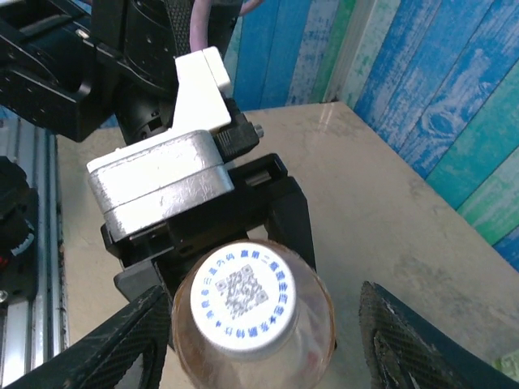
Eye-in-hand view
1. Give the two-axis move, ignoring depth, that centers the gripper on the white cap. [millimetres]
Left: 5 mm; up: 10 mm
